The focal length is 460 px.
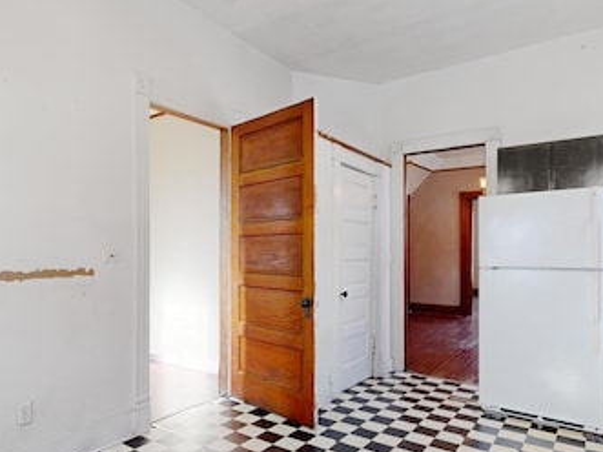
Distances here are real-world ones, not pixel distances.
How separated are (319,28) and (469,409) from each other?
3197mm

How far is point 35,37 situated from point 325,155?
2.25 m

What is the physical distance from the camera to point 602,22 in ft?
13.3

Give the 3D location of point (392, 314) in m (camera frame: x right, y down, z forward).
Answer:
(0.88, 0.91, 4.81)

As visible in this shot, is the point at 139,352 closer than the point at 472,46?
Yes

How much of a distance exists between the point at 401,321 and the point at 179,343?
2310mm

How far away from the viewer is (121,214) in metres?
2.72

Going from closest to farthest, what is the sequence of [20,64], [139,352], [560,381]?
1. [20,64]
2. [139,352]
3. [560,381]

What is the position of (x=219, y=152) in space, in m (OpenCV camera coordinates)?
(-0.74, -0.63, 3.91)

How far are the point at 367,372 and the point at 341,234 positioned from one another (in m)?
1.43

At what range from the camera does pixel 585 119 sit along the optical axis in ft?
13.6

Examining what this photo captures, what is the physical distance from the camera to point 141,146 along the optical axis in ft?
9.40

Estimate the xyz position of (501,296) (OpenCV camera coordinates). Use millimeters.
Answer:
(1408, 522, 3560)

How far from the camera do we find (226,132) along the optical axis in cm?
371

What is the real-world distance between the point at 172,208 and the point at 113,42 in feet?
7.30

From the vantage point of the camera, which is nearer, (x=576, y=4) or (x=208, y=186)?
(x=576, y=4)

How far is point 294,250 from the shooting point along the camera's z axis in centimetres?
319

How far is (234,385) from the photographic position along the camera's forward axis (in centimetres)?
362

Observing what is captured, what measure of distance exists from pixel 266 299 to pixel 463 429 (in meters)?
1.60

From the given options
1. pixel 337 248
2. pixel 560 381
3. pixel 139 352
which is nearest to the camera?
pixel 139 352

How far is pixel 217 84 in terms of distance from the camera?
11.8 ft

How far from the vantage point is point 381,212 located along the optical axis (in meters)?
4.75

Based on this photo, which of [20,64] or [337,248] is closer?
[20,64]
